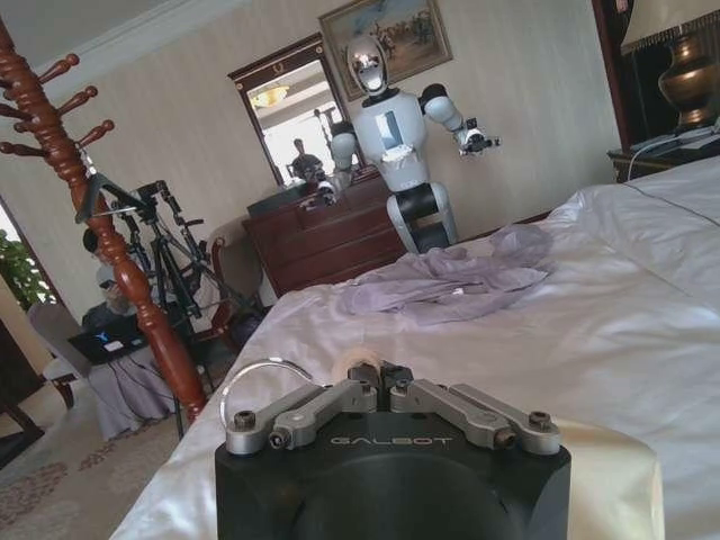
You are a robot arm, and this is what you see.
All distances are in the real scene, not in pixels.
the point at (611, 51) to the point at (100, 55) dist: 3.7 meters.
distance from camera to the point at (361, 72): 1.7 meters.
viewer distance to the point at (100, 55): 3.4 meters.
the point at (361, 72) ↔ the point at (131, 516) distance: 1.6 meters.
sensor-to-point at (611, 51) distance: 2.9 meters.
